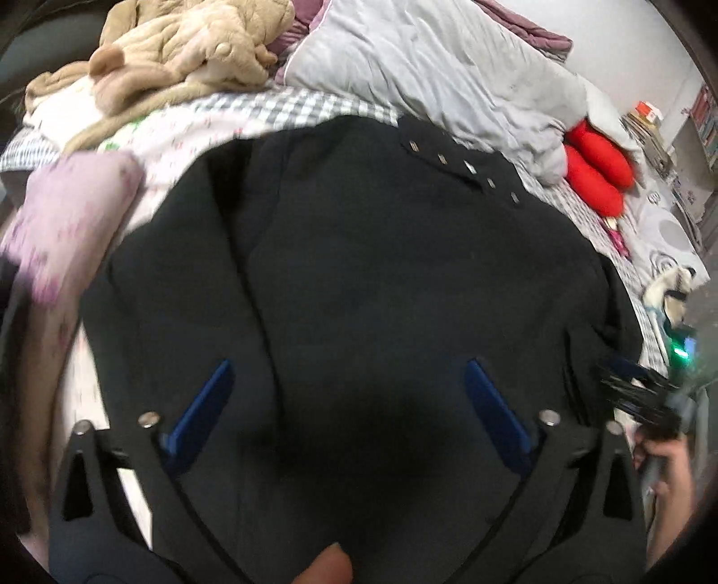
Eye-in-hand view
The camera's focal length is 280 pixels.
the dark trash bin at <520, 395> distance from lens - Not in frame
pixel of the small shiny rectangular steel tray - Not in view
